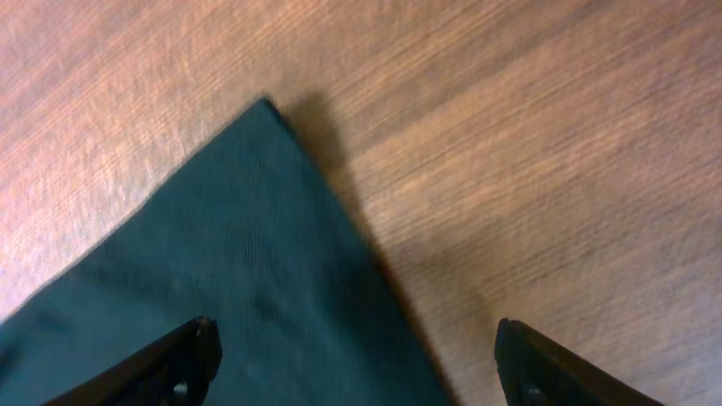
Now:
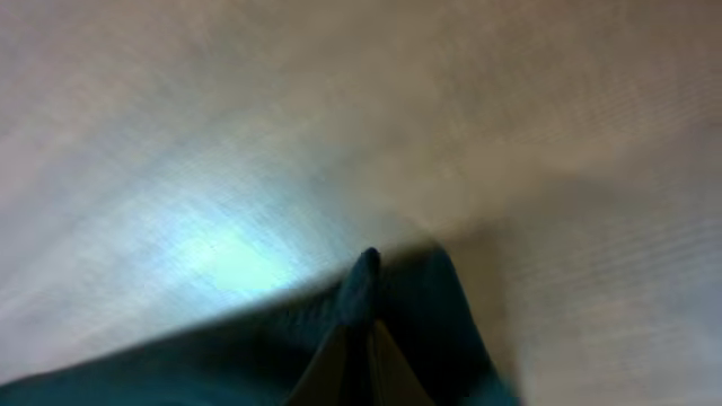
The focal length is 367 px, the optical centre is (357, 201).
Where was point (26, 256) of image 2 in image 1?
out of view
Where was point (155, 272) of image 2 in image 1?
out of view
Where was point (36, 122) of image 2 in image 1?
out of view
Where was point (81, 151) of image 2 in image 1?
out of view
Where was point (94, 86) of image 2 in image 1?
out of view
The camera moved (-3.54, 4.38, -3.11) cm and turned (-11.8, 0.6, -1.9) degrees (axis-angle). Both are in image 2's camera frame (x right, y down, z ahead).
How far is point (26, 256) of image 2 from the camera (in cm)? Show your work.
In image 1: out of view, so can't triangulate
Estimated depth: about 27.0 cm
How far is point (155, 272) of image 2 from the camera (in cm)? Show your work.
In image 1: out of view, so can't triangulate
Estimated depth: about 22.4 cm
